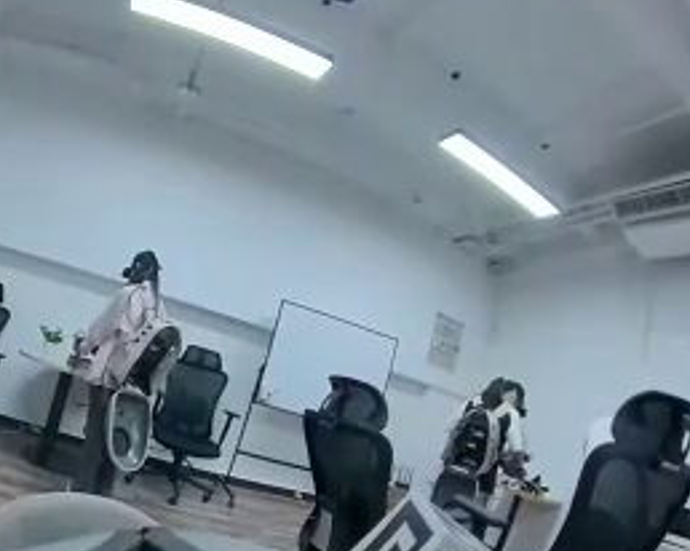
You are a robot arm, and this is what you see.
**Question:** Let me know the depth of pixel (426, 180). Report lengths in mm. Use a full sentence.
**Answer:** The estimated depth of pixel (426, 180) from the camera is 3965 millimeters.

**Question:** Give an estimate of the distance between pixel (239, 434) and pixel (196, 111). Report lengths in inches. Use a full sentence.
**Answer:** In the real scene, pixel (239, 434) and pixel (196, 111) are separated by 102.8 inches, point to point.

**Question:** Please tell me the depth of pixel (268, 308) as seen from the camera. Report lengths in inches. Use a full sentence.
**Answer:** From where the picture was taken, pixel (268, 308) is about 130.0 inches away.

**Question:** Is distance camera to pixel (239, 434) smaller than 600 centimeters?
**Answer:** yes

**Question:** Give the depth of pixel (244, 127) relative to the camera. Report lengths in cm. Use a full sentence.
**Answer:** The depth of pixel (244, 127) is 326.2 centimeters.

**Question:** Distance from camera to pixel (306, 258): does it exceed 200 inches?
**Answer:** no

